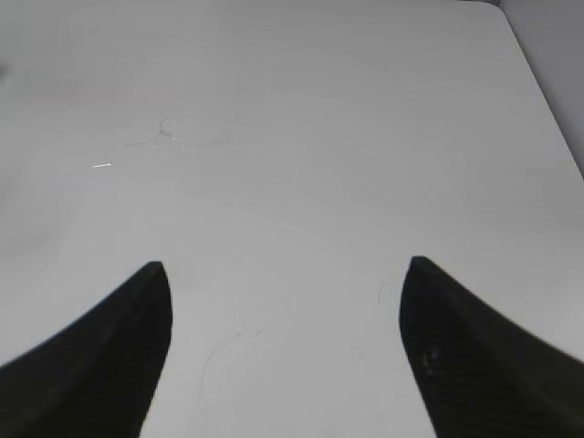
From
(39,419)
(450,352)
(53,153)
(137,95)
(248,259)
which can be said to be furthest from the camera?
(137,95)

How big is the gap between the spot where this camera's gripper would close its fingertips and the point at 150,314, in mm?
37

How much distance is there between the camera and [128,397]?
0.092m

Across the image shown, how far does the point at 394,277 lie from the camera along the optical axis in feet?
1.170

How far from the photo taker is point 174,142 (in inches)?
17.34

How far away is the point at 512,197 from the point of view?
41.0cm

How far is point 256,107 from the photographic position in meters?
0.476

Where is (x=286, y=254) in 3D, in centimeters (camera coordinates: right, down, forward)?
(-0.7, 4.3, 36.7)

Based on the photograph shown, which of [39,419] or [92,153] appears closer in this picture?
[39,419]

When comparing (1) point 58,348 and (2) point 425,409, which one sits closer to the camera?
(1) point 58,348

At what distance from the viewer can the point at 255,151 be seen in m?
0.436

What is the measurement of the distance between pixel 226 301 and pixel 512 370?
0.286m

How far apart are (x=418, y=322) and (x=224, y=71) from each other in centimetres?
45.3

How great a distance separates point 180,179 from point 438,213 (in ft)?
0.770

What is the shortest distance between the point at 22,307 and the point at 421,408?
0.293 m

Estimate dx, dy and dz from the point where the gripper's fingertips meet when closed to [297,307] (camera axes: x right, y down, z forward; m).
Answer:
(0.003, 0.055, 0.218)

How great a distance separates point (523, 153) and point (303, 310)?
0.903ft

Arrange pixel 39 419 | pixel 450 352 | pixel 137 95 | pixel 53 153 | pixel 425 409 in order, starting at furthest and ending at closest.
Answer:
pixel 137 95 > pixel 53 153 > pixel 425 409 > pixel 450 352 > pixel 39 419

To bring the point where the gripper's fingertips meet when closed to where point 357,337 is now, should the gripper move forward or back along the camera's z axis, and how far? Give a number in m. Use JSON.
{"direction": "forward", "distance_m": 0.206}

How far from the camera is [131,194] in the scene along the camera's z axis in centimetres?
40.0

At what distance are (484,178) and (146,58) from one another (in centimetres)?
39.1

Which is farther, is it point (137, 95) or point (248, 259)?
point (137, 95)

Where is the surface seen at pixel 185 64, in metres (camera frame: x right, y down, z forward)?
(-0.124, -0.159, 0.517)

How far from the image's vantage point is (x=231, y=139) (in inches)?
17.53

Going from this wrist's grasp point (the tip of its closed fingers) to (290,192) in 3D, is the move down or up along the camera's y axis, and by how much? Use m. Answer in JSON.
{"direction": "up", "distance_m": 0.034}

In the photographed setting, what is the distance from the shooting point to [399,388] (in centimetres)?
30.6

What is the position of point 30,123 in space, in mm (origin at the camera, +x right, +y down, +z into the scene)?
(-263, -79, 451)
